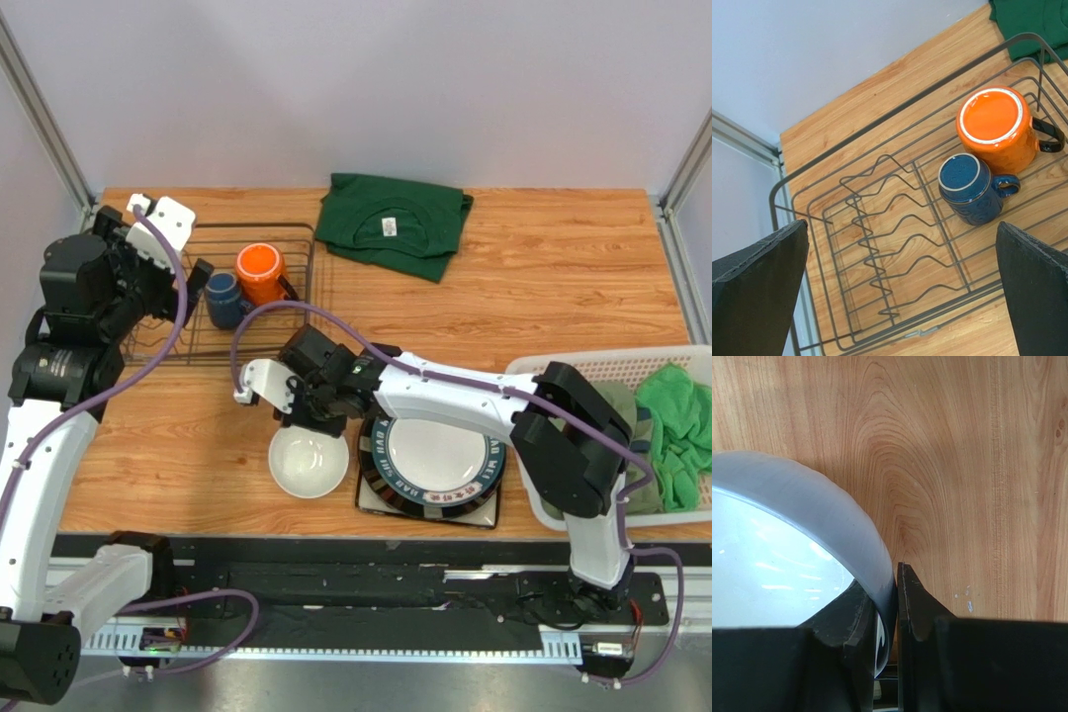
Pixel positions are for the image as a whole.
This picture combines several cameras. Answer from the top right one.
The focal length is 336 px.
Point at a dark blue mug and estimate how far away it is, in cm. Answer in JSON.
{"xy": [970, 186], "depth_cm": 36.3}
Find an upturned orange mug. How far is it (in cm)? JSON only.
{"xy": [997, 128], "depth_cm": 36.9}
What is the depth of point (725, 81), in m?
0.55
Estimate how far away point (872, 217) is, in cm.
52.6
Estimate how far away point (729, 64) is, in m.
0.53
